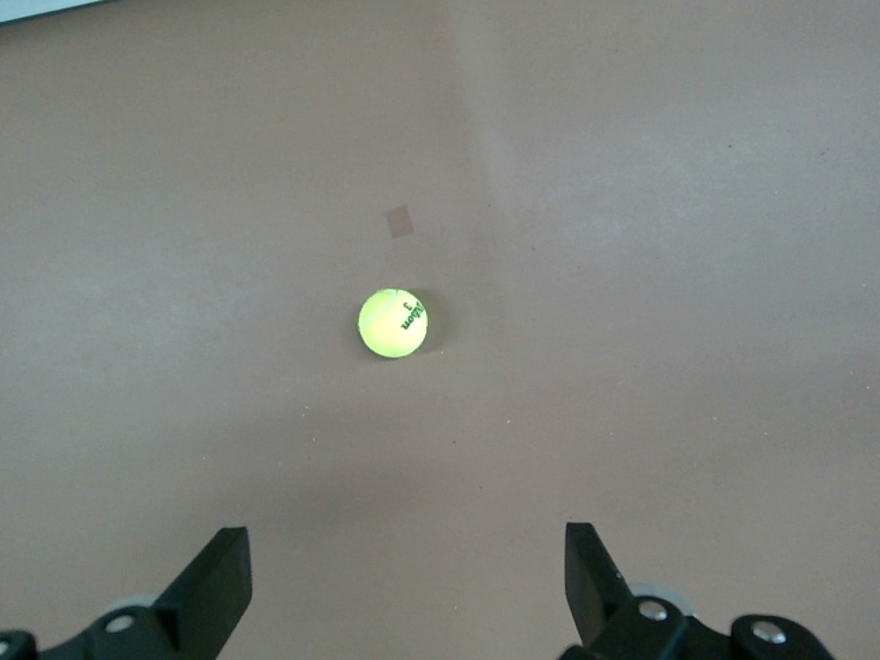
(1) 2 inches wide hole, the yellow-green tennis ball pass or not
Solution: Nope
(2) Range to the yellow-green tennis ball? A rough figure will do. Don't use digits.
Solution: Twenty inches
